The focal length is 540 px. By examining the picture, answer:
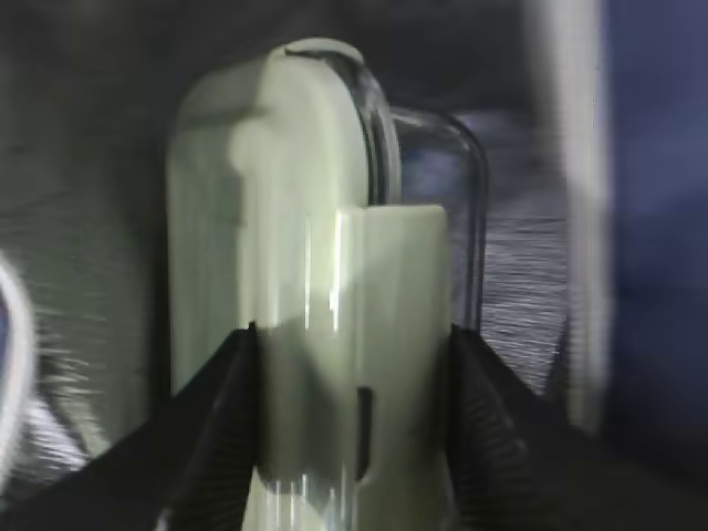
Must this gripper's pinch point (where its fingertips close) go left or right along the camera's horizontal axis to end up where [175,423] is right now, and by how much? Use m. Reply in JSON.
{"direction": "left", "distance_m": 0.025}

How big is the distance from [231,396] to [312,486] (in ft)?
0.08

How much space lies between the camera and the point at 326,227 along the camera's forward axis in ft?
0.30

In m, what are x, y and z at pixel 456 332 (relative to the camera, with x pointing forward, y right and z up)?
(0.109, 0.020, -0.018)

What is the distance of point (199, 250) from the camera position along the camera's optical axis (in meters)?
0.14

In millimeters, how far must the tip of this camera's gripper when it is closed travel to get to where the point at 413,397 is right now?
28

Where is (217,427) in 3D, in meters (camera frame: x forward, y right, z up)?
(0.079, -0.020, -0.027)

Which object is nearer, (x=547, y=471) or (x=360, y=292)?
(x=547, y=471)

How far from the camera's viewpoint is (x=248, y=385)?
97mm

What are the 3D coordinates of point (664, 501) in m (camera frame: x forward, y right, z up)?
(0.059, 0.033, -0.028)

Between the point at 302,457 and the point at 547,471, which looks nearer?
the point at 547,471

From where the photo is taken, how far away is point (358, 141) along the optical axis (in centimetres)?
9.1

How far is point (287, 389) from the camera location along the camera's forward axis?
3.92 inches

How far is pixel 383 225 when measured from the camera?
90 mm

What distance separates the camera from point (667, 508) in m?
0.06

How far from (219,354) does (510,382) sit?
5.2 centimetres

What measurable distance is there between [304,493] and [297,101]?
0.232 feet

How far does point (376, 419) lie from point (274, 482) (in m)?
0.03

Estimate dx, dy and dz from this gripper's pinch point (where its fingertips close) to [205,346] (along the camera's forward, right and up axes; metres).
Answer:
(0.019, -0.038, -0.001)

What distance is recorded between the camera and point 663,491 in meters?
0.06

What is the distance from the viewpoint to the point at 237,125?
0.372ft

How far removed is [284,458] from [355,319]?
3.2 centimetres

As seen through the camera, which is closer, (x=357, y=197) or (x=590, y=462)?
(x=590, y=462)

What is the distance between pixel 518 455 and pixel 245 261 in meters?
0.07
